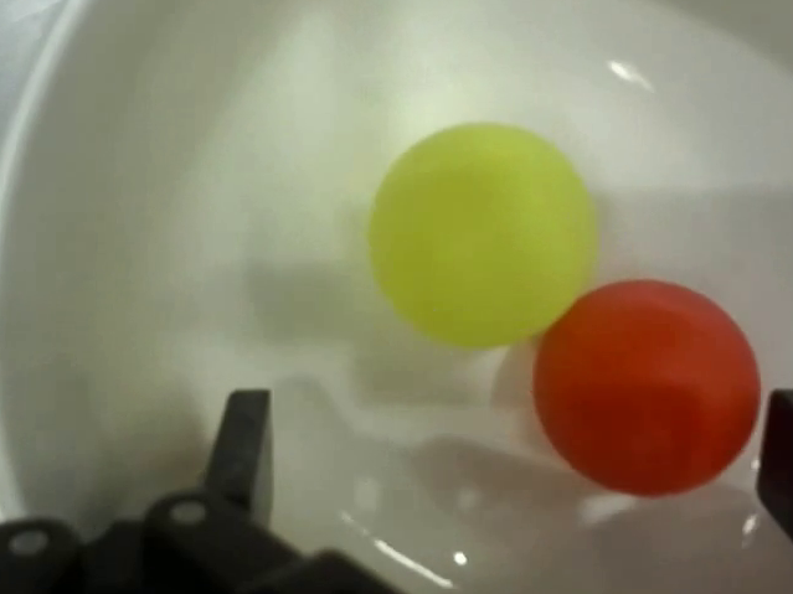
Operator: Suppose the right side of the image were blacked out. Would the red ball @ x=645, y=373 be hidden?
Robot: Yes.
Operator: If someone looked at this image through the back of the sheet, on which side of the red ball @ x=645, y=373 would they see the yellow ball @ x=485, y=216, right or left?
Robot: Right.
